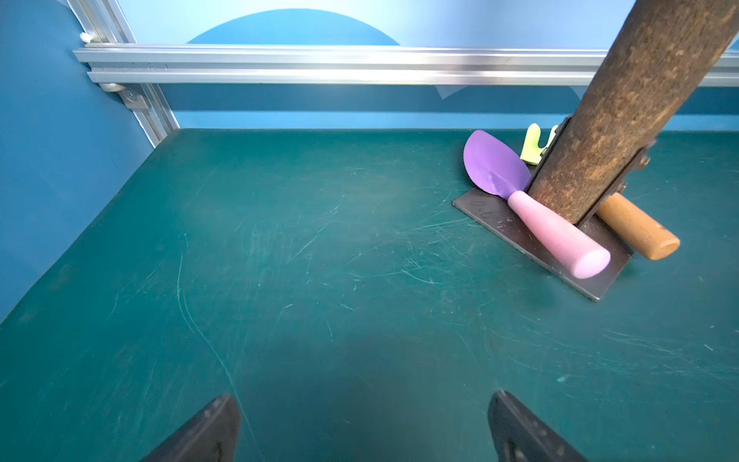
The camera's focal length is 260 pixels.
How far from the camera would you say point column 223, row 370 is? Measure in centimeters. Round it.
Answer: I'd estimate 16 centimeters.
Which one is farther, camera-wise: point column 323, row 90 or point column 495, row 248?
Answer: Point column 323, row 90 sits farther back.
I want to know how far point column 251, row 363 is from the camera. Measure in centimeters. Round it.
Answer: Maybe 17 centimeters.
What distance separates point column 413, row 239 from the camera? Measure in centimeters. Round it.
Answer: Somewhere near 23 centimeters.
